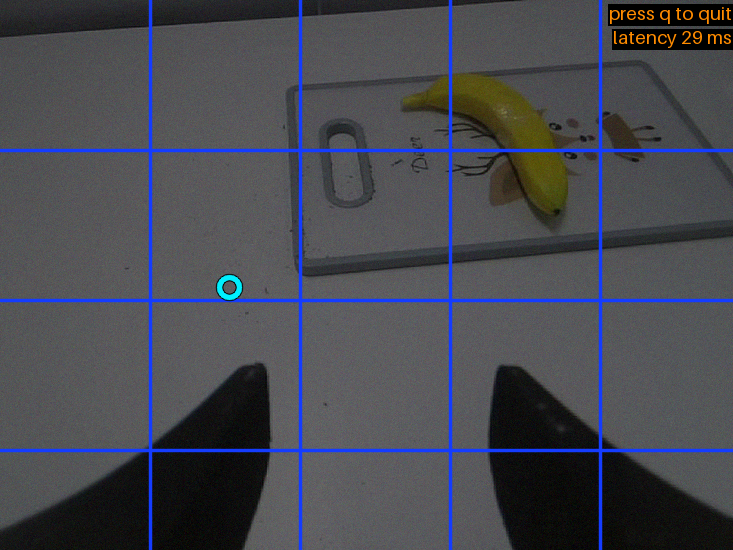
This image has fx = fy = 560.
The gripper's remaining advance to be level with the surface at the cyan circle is 27.1 centimetres.
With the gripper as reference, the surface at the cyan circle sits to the left.
